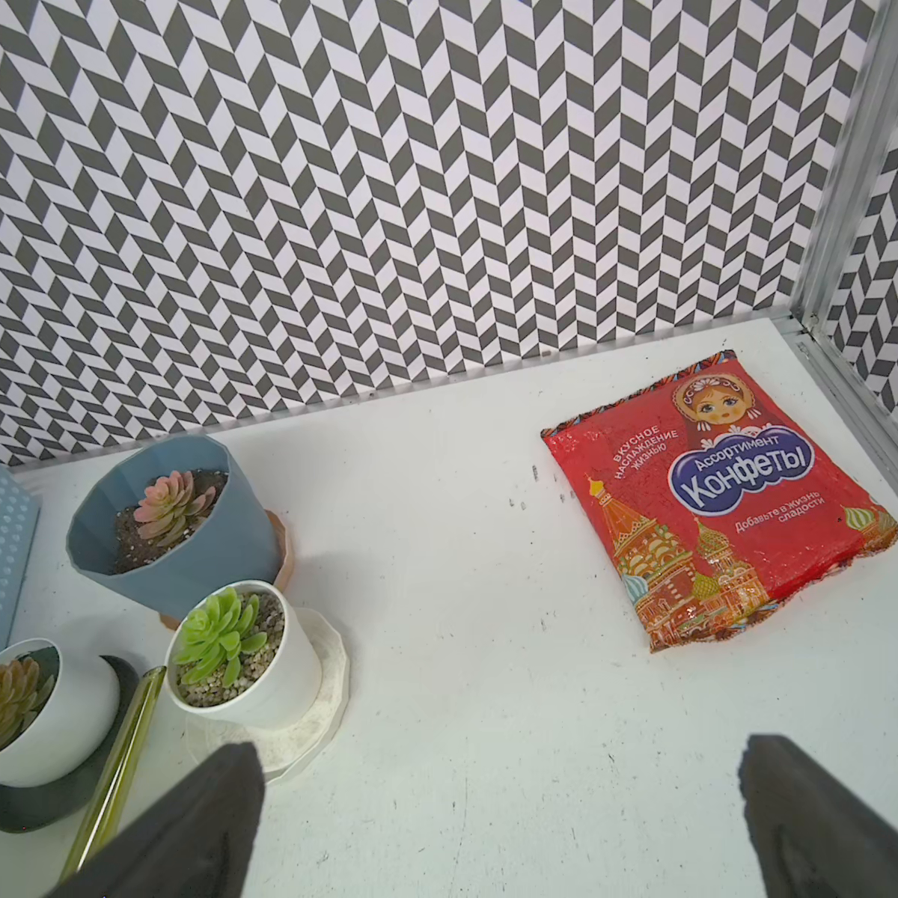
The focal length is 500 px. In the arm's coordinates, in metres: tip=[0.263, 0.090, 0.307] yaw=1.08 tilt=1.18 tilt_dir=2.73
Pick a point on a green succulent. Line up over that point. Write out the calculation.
Green succulent: pixel (216, 634)
Where the gripper would land: (565, 884)
Offset right in the image: about -0.223 m
Offset up in the image: about 0.124 m
Image right, in the arm's axes = (cos(yaw), sin(yaw)) = (cos(1.08), sin(1.08)) = (0.471, 0.882)
Image up, in the arm's axes = (-sin(yaw), cos(yaw)) = (-0.882, 0.471)
Move = offset right * image right + offset up * image up = -0.223 * (0.471, 0.882) + 0.124 * (-0.882, 0.471) = (-0.214, -0.138) m
Target = tip + move = (0.263, 0.090) + (-0.214, -0.138) = (0.049, -0.048) m
Length of the move = sqrt((-0.214)^2 + (-0.138)^2) = 0.255 m
Lined up before moving (within 0.02 m)? 0.255 >= 0.02, so no
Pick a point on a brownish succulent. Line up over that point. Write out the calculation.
Brownish succulent: pixel (171, 512)
Where the gripper would land: (565, 884)
Offset right in the image: about -0.298 m
Offset up in the image: about 0.225 m
Image right, in the arm's axes = (cos(yaw), sin(yaw)) = (cos(1.08), sin(1.08)) = (0.471, 0.882)
Image up, in the arm's axes = (-sin(yaw), cos(yaw)) = (-0.882, 0.471)
Move = offset right * image right + offset up * image up = -0.298 * (0.471, 0.882) + 0.225 * (-0.882, 0.471) = (-0.339, -0.157) m
Target = tip + move = (0.263, 0.090) + (-0.339, -0.157) = (-0.076, -0.067) m
Length of the move = sqrt((-0.339)^2 + (-0.157)^2) = 0.374 m
Lined up before moving (within 0.02 m)? 0.374 >= 0.02, so no
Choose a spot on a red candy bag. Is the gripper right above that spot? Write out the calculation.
Red candy bag: pixel (725, 512)
Where the gripper would land: (565, 884)
Offset right in the image: about 0.157 m
Offset up in the image: about 0.221 m
Image right, in the arm's axes = (cos(yaw), sin(yaw)) = (cos(1.08), sin(1.08)) = (0.471, 0.882)
Image up, in the arm's axes = (-sin(yaw), cos(yaw)) = (-0.882, 0.471)
Move = offset right * image right + offset up * image up = 0.157 * (0.471, 0.882) + 0.221 * (-0.882, 0.471) = (-0.121, 0.243) m
Target = tip + move = (0.263, 0.090) + (-0.121, 0.243) = (0.142, 0.333) m
Length of the move = sqrt((-0.121)^2 + 0.243^2) = 0.271 m
Lined up (within 0.02 m)? 0.271 >= 0.02, so no
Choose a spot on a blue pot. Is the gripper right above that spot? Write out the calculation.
Blue pot: pixel (231, 550)
Where the gripper would land: (565, 884)
Offset right in the image: about -0.254 m
Offset up in the image: about 0.206 m
Image right, in the arm's axes = (cos(yaw), sin(yaw)) = (cos(1.08), sin(1.08)) = (0.471, 0.882)
Image up, in the arm's axes = (-sin(yaw), cos(yaw)) = (-0.882, 0.471)
Move = offset right * image right + offset up * image up = -0.254 * (0.471, 0.882) + 0.206 * (-0.882, 0.471) = (-0.301, -0.127) m
Target = tip + move = (0.263, 0.090) + (-0.301, -0.127) = (-0.038, -0.037) m
Length of the move = sqrt((-0.301)^2 + (-0.127)^2) = 0.327 m
Lined up (within 0.02 m)? 0.327 >= 0.02, so no
